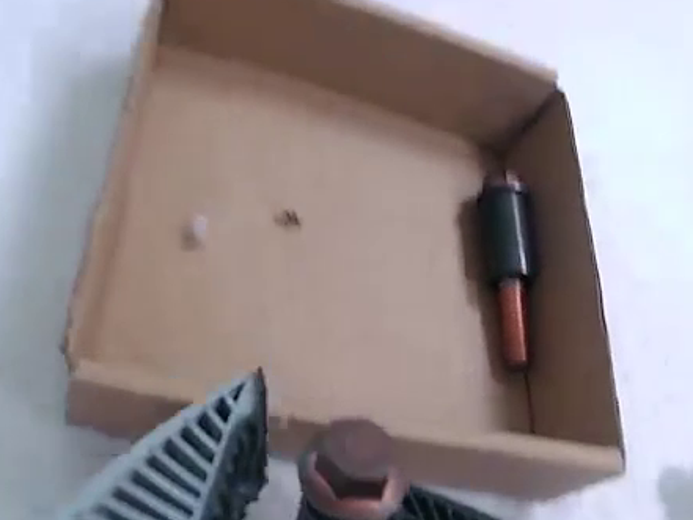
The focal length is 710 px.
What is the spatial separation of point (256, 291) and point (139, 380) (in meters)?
0.059

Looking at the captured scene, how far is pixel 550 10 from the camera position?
1.202 ft

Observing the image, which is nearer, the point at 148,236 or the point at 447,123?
the point at 148,236

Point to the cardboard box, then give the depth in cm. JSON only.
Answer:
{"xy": [354, 33], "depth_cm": 24.5}

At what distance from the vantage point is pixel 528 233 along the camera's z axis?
263 millimetres

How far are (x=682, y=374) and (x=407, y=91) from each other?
14.0 cm

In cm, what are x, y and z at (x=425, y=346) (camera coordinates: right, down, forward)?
(2.5, 2.7, 22.9)

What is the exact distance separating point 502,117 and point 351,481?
20.4cm

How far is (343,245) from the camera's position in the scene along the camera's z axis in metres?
0.229

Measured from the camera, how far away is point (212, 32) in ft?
0.795

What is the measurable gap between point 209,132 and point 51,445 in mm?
107

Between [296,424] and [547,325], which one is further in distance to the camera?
[547,325]

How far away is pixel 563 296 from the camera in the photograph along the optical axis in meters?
0.245

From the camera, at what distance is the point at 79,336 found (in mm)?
161

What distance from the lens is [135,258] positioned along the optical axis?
199 mm

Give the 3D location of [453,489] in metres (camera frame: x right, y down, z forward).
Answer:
(0.030, 0.066, 0.210)

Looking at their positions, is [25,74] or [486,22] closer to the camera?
[25,74]

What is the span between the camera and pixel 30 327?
0.611 feet
